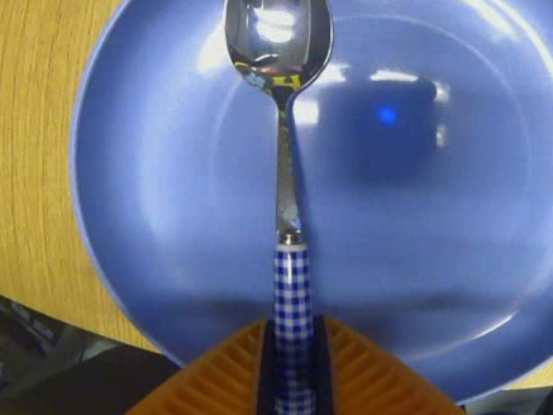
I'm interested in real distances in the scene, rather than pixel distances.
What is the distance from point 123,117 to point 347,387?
126mm

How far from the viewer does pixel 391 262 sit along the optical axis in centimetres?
14.8

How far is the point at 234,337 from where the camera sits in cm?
12.9

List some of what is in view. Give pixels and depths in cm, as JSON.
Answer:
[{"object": "plate", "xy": [491, 133], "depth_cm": 12.9}]

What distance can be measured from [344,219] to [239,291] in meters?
0.052

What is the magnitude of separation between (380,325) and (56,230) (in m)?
0.151

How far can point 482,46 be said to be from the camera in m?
0.120

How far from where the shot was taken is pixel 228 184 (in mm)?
150

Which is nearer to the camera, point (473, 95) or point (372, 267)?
point (473, 95)

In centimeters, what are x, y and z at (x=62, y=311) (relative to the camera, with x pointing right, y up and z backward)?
(-11.2, -6.6, -19.2)

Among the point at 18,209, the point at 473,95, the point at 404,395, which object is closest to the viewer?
the point at 404,395

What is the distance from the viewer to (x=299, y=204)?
148 millimetres

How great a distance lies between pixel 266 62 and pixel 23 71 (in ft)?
0.401

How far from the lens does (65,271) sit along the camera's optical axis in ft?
0.602

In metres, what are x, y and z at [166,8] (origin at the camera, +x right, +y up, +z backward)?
(-0.040, 0.079, -0.127)

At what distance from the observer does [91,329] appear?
0.629ft

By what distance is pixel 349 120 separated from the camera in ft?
0.450
